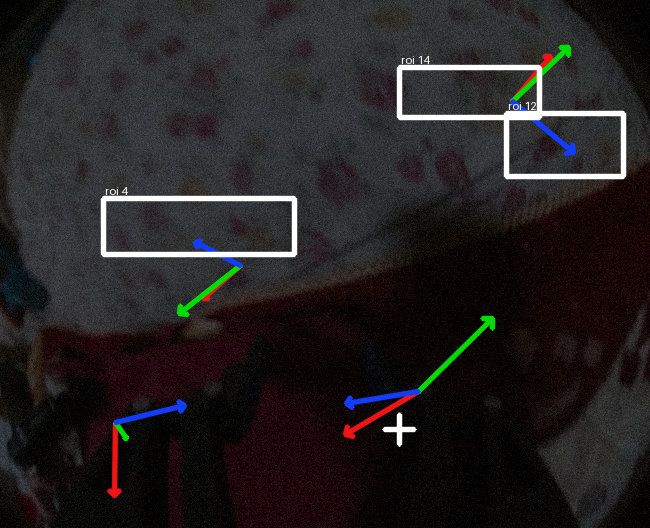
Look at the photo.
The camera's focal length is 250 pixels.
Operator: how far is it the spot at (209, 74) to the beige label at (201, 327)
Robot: Taking depth into account, the spot at (209, 74) and the beige label at (201, 327) are 20.9 cm apart.
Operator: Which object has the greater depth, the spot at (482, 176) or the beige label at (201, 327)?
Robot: Of the spot at (482, 176) and the beige label at (201, 327), the one sitting further away is the beige label at (201, 327).
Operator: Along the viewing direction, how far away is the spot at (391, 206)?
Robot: The spot at (391, 206) appears at a camera distance of 13.8 cm.
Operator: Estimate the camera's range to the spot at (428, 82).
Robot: The camera is separated from the spot at (428, 82) by 9.5 cm.
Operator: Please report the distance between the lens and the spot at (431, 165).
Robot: Relative to the camera, the spot at (431, 165) sits at a depth of 11.9 cm.
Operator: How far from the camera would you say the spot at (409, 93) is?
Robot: The estimated depth of the spot at (409, 93) from the camera is 10.2 cm.
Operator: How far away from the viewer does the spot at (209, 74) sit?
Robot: In camera coordinates, the spot at (209, 74) has a depth of 12.1 cm.
